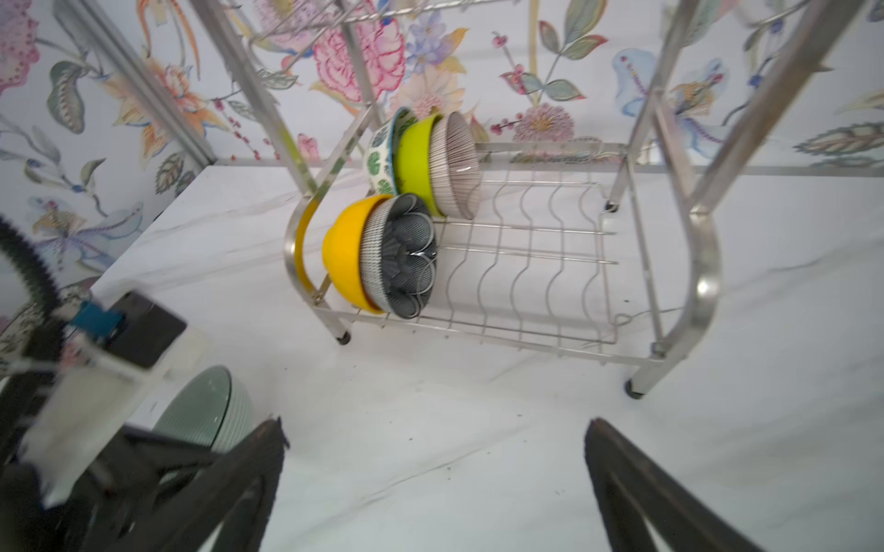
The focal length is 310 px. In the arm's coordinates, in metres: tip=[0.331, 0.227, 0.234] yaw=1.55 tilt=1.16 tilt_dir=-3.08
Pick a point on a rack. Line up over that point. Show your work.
Rack: at (523, 280)
Where the gripper would land: (474, 498)
Gap right in the picture: about 0.080 m
Gap up in the picture: about 0.201 m
Picture right, in the arm's axes = (cos(yaw), sin(yaw)) = (cos(1.55), sin(1.55)) = (0.021, 1.000)
Picture up, in the arm's axes = (-sin(yaw), cos(yaw)) = (-1.000, 0.021)
Move = gap right * picture right + gap up * picture up = 0.080 * (0.021, 1.000) + 0.201 * (-1.000, 0.021) = (-0.199, 0.084) m
Target = tip + move = (0.331, 0.227) + (-0.199, 0.084) = (0.132, 0.311) m
Distance to move = sqrt((-0.199)^2 + 0.084^2) = 0.216 m
Lined up to begin with (within 0.02 m)? 0.216 >= 0.02, so no
